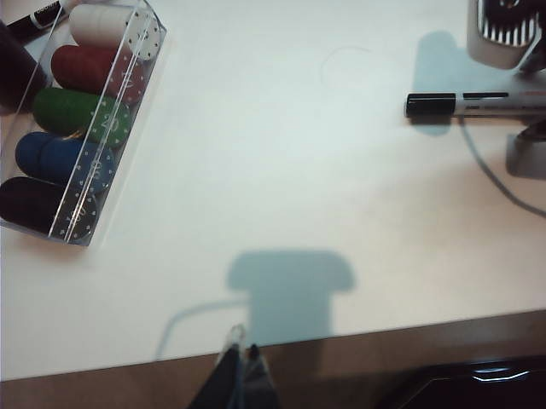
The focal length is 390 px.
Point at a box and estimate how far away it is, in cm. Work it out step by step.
Pixel: (66, 135)
Edges: (24, 93), (130, 135)
Size in the image = √((130 - 24)² + (135 - 93)²) = 114 px
True size ≈ 9.2 cm
Depth = focal length × true size / size in the image = 390 × 9.2 / 114 = 31.5 cm
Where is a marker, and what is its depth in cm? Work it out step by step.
Pixel: (522, 102)
Edges: (475, 92), (475, 116)
Size in the image = 116 - 92 = 24 px
True size ≈ 1.6 cm
Depth = focal length × true size / size in the image = 390 × 1.6 / 24 = 26.0 cm
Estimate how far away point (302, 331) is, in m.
0.266
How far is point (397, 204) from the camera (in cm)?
27.0
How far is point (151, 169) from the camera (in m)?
0.321
